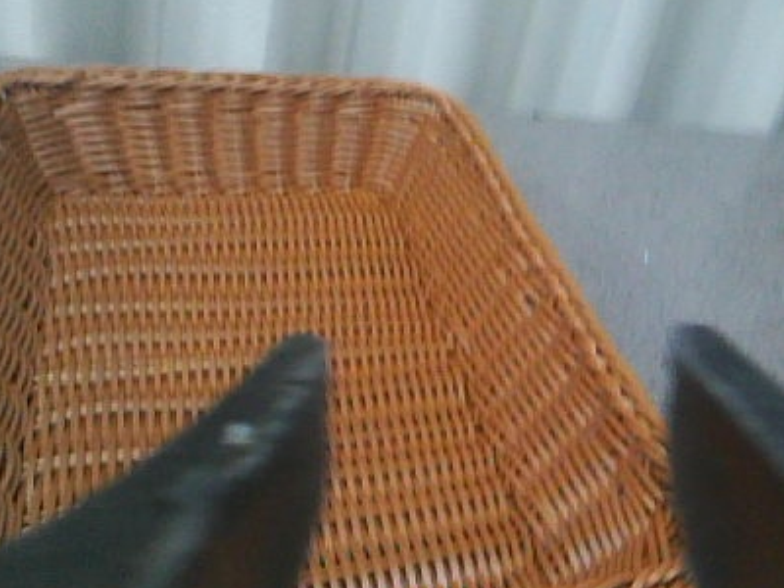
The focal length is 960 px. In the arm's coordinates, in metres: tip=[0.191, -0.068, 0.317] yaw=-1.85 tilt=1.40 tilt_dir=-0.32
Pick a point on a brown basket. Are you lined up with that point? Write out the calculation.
Brown basket: pixel (136, 226)
Going straight down, the gripper lands: below the image
Offset right in the image ≈ -0.119 m
Offset up in the image ≈ 0.298 m
Image right, in the arm's axes = (cos(yaw), sin(yaw)) = (cos(-1.85), sin(-1.85)) = (-0.276, -0.961)
Image up, in the arm's axes = (-sin(yaw), cos(yaw)) = (0.961, -0.276)
Move = offset right × image right + offset up × image up = -0.119 × (-0.276, -0.961) + 0.298 × (0.961, -0.276) = (0.319, 0.032) m
Goal = tip + move = (0.191, -0.068) + (0.319, 0.032) = (0.510, -0.036) m
Distance to move = √(0.319² + 0.032²) = 0.321 m
Lined up (within 0.02 m)? 0.321 ≥ 0.02, so no
